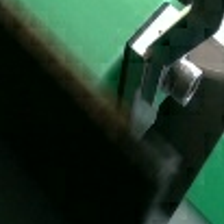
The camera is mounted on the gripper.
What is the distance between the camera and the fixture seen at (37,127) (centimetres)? 10.7 cm
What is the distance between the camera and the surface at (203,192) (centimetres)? 28.3 cm
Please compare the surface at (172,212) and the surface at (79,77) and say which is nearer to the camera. the surface at (79,77)
